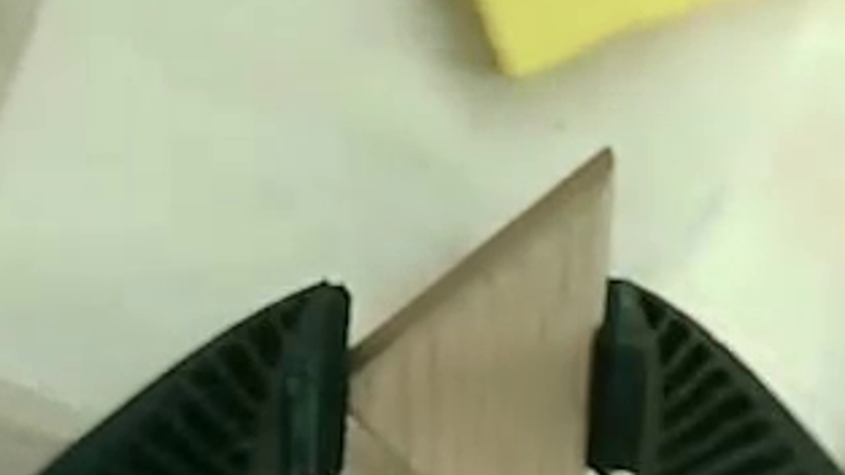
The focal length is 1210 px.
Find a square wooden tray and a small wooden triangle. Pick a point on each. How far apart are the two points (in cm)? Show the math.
Square wooden tray: at (190, 85), depth ~ 12.9 cm
Small wooden triangle: at (471, 381), depth ~ 11.2 cm
Difference in the image plane ~ 4.0 cm
Depth difference = 12.9 - 11.2 = 1.7 cm
Straight-line distance = sqrt(difference in the image plane**2 + depth difference**2) = sqrt(4.0**2 + 1.7**2) = 4.3 cm
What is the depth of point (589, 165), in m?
0.116
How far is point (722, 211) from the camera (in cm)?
12.8
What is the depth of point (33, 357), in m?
0.133
